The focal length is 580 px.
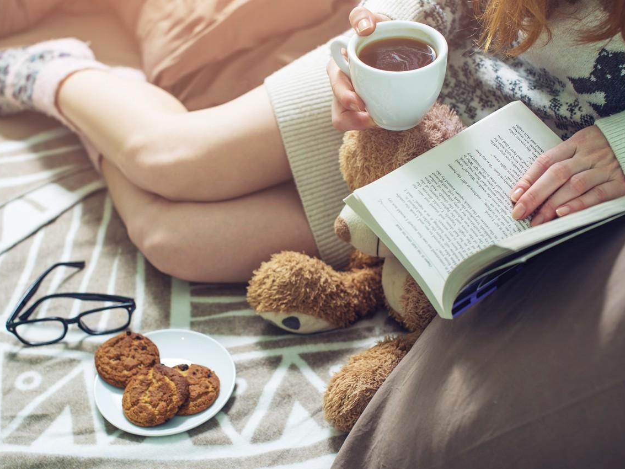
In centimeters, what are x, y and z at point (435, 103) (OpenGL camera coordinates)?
(16, 17, -75)

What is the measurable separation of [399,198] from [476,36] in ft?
1.08

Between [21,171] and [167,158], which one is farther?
[21,171]

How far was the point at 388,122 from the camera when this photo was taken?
0.64 m

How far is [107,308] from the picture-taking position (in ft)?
2.83

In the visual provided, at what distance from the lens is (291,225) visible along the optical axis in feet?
2.95

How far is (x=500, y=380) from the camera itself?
57 centimetres

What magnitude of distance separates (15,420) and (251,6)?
0.73 m

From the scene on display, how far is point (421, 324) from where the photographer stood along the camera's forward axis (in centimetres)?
75

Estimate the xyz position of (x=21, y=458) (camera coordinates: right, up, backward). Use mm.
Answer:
(-358, -275, -704)

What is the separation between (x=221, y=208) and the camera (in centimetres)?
90

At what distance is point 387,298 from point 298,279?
13 centimetres

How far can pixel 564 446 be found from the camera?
0.53 m

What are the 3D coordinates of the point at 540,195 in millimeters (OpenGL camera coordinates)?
(236, 41, -597)

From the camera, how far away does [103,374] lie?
0.77 m

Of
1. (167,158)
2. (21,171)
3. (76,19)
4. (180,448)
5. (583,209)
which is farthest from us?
(76,19)

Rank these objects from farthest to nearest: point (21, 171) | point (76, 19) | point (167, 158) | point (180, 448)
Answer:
point (76, 19), point (21, 171), point (167, 158), point (180, 448)

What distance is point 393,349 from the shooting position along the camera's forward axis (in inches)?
29.9

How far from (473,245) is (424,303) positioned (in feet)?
0.49

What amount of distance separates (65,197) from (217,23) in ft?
1.34

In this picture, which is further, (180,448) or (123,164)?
(123,164)

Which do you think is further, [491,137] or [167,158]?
[167,158]

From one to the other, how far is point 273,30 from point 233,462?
2.32ft
